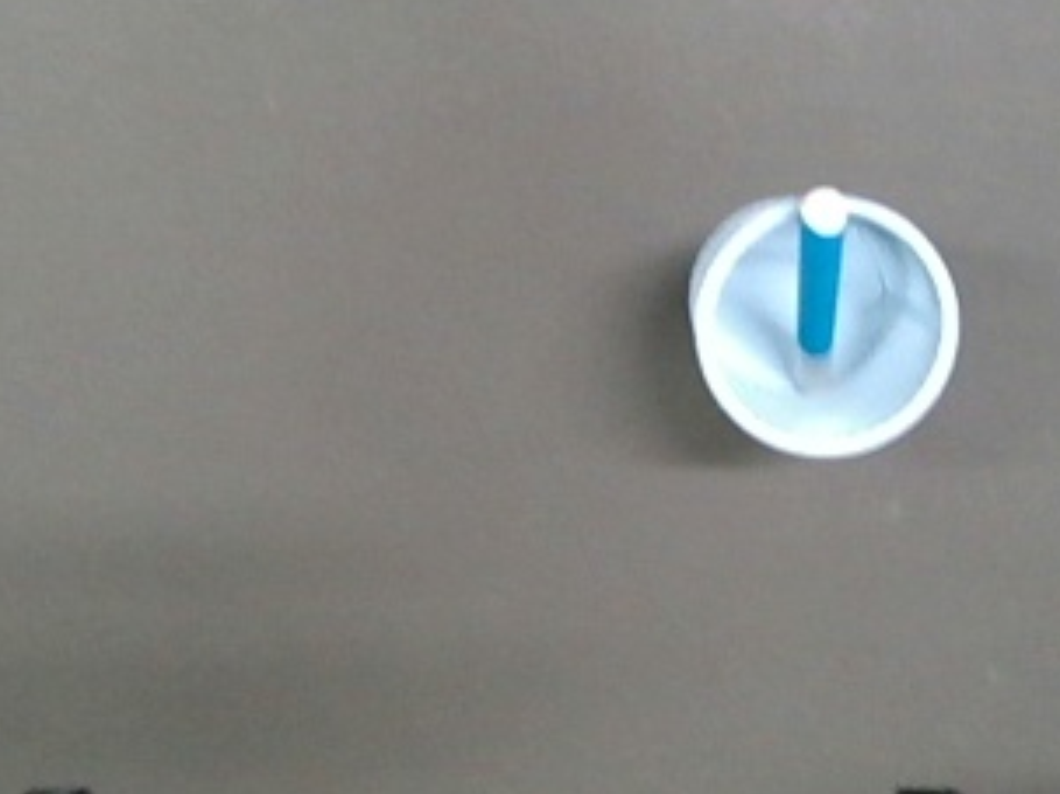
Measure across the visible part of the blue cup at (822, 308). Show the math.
True span: about 9.5 cm
Endpoints: (808, 194), (841, 458)
Apparent span = sqrt((841 - 808)^2 + (458 - 194)^2) = 266 px
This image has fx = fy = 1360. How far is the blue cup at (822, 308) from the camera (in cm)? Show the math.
Depth = focal length * true span / apparent span = 1360 * 9.5 / 266 = 48.6 cm
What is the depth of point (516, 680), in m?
0.587
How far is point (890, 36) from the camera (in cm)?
54.5
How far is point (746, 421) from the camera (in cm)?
48.4
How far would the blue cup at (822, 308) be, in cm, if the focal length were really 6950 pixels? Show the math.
Depth = focal length * true span / apparent span = 6950 * 9.5 / 266 = 248.2 cm
